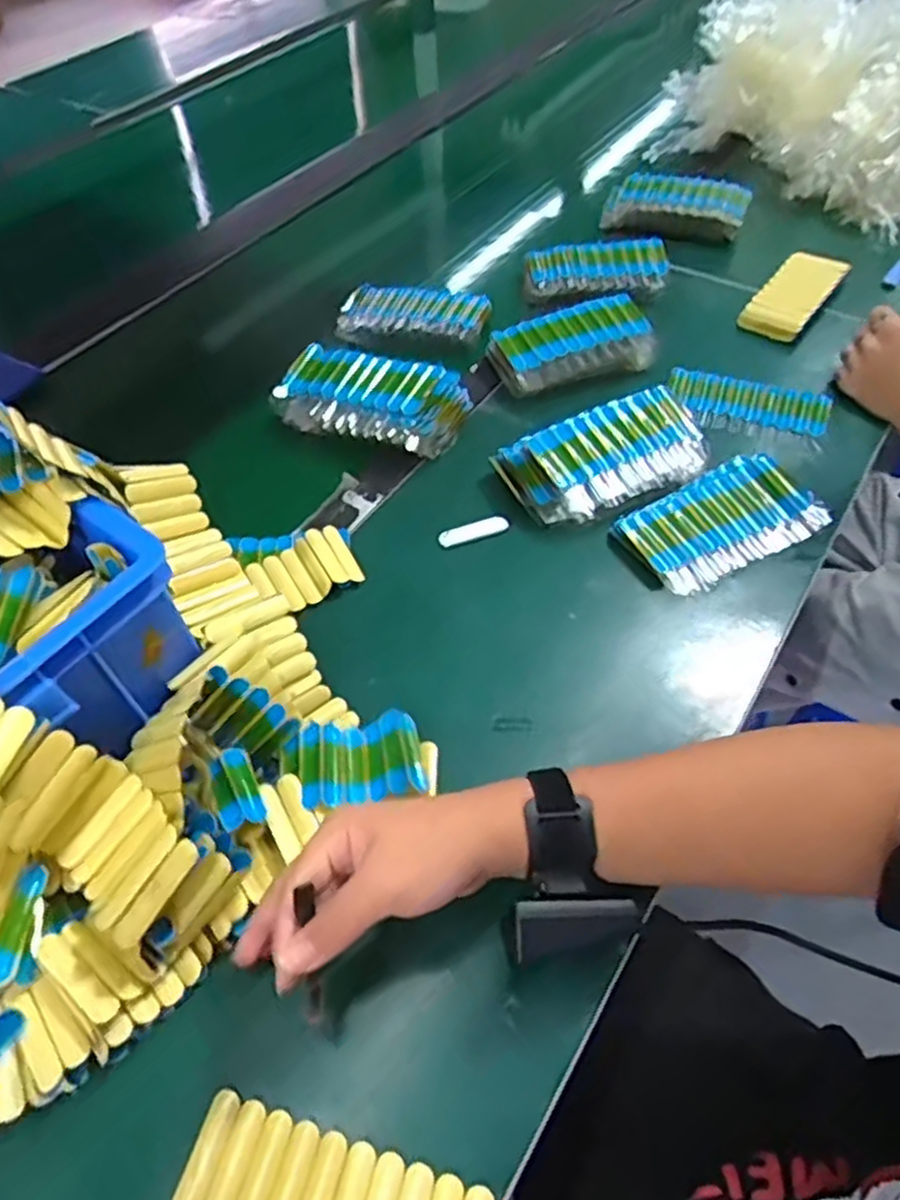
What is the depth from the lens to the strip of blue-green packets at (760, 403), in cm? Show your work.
Opposite edges: (667, 386), (830, 416)
Actual size across the view ≈ 16.4 cm
Apparent size = √((830 − 667)² + (416 − 386)²) = 166 px
Focal length ≈ 730 px
Distance = focal length × actual size ÷ apparent size = 730 × 16.4 ÷ 166 = 72.1 cm
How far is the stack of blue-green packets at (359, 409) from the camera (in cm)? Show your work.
Opposite edges: (281, 380), (466, 420)
Actual size across the view ≈ 18.3 cm
Apparent size = √((466 − 281)² + (420 − 380)²) = 189 px
Distance = focal length × actual size ÷ apparent size = 730 × 18.3 ÷ 189 = 70.7 cm
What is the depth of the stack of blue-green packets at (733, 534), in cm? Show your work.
Opposite edges: (643, 567), (797, 486)
Actual size across the view ≈ 14.9 cm
Apparent size = √((797 − 643)² + (567 − 486)²) = 174 px
Distance = focal length × actual size ÷ apparent size = 730 × 14.9 ÷ 174 = 62.5 cm
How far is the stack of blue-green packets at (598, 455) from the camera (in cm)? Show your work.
Opposite edges: (512, 495), (696, 422)
Actual size across the view ≈ 17.6 cm
Apparent size = √((696 − 512)² + (495 − 422)²) = 198 px
Distance = focal length × actual size ÷ apparent size = 730 × 17.6 ÷ 198 = 64.9 cm
